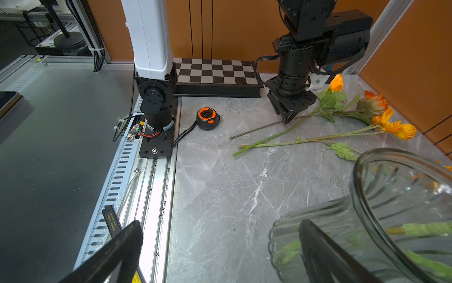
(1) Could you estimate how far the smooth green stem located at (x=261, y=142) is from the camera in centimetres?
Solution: 40.4
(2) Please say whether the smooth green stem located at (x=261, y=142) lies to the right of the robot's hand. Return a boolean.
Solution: true
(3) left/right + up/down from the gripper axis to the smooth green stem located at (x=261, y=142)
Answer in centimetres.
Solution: 10.8 right and 10.6 down
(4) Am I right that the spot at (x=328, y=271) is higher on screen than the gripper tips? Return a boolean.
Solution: false
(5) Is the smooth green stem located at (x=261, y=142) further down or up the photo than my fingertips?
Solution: up
